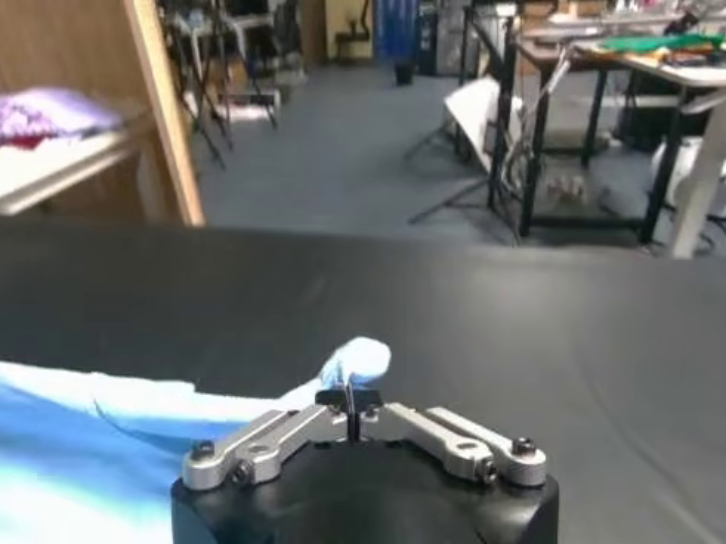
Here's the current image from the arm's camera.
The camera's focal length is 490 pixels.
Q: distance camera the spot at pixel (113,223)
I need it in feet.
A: 1.9 feet
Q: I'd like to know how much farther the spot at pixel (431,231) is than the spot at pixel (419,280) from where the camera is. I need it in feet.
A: 6.2 feet
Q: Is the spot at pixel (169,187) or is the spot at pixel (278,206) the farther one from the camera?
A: The spot at pixel (278,206)
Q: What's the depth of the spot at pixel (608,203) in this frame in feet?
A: 8.3 feet
